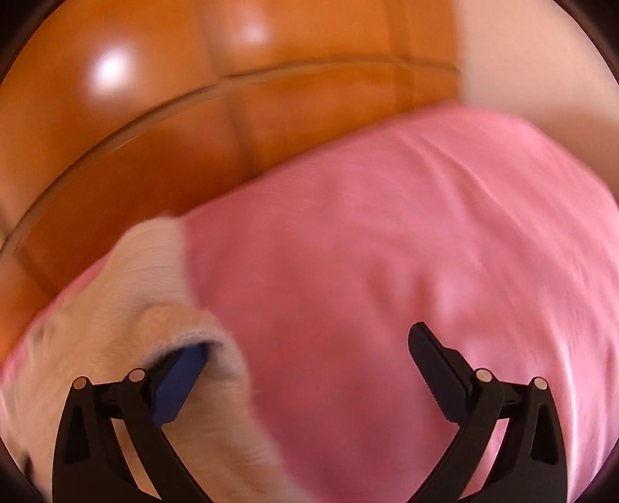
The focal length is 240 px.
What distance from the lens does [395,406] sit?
0.338 ft

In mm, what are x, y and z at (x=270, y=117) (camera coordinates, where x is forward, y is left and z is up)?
(308, 58, 213)

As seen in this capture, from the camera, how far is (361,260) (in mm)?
175

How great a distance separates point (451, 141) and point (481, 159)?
2.60 inches

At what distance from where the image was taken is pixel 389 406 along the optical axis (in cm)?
10.4

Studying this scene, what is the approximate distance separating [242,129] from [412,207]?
0.254m

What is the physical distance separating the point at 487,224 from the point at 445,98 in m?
0.622

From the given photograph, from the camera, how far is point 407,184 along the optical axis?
23.3cm

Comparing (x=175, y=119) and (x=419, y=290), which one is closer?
(x=419, y=290)

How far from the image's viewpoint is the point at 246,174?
343 millimetres

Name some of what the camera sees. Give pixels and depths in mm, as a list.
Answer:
- wooden headboard (271, 128): 321 mm

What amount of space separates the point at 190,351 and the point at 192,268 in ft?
0.446

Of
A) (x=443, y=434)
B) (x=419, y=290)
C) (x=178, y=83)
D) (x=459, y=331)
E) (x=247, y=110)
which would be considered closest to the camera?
(x=443, y=434)

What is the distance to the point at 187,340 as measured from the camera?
0.076 metres

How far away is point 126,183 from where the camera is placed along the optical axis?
23.2 cm

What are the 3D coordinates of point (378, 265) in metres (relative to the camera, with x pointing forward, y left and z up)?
(0.169, -0.051, -0.004)

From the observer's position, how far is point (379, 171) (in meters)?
0.257

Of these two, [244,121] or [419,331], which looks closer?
[419,331]
